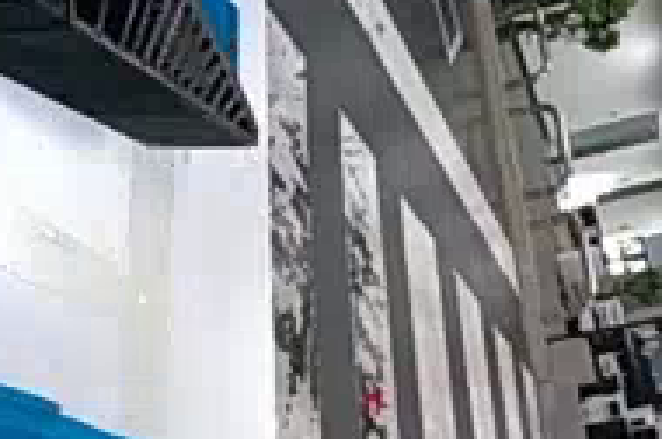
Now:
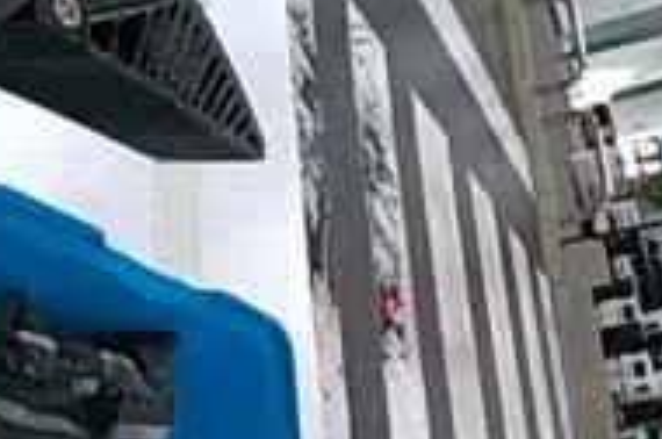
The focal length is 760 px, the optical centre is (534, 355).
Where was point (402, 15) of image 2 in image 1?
[393, 124]
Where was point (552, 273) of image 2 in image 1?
[537, 371]
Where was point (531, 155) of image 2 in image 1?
[517, 253]
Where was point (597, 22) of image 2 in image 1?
[583, 129]
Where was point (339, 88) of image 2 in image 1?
[330, 197]
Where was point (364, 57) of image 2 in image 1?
[354, 167]
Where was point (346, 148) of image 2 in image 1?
[333, 252]
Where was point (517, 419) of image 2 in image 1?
out of view
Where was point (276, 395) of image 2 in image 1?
out of view
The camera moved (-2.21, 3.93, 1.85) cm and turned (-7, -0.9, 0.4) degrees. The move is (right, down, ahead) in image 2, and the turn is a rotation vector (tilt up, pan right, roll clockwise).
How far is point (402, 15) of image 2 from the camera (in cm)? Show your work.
In image 1: (393, 124)
Lens distortion: small
Without the rotation = (393, 124) rotated by (7, 0.9, -0.4) degrees = (397, 20)
Parallax in x = 397 - 402 = -5 px, too small to triangulate
Estimated depth: about 401.7 cm
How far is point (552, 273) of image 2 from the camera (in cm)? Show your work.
In image 1: (537, 371)
Lens distortion: small
Without the rotation = (537, 371) rotated by (7, 0.9, -0.4) degrees = (549, 278)
Parallax in y = 278 - 273 = 5 px, too small to triangulate
Estimated depth: about 705.0 cm
